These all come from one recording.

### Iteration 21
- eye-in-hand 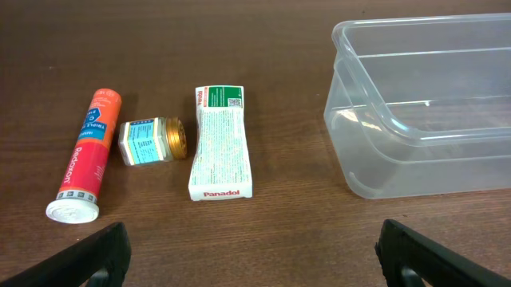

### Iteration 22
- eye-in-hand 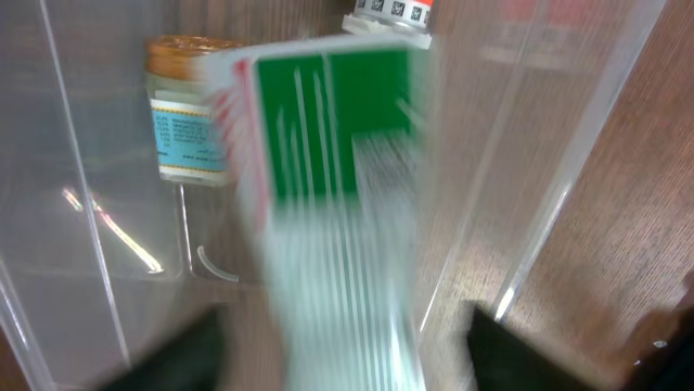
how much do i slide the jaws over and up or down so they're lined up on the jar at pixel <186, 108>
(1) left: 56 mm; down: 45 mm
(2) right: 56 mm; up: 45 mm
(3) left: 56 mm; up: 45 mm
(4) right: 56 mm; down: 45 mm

(3) left: 56 mm; up: 45 mm

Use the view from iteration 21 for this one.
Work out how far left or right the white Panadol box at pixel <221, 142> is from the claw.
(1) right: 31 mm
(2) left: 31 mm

(2) left: 31 mm

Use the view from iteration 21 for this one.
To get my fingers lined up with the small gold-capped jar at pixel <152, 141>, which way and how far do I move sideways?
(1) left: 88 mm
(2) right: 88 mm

(1) left: 88 mm

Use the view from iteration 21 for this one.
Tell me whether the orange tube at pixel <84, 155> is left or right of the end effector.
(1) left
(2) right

(1) left

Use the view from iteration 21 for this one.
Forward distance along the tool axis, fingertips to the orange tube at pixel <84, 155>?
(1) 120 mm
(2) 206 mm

(1) 120 mm

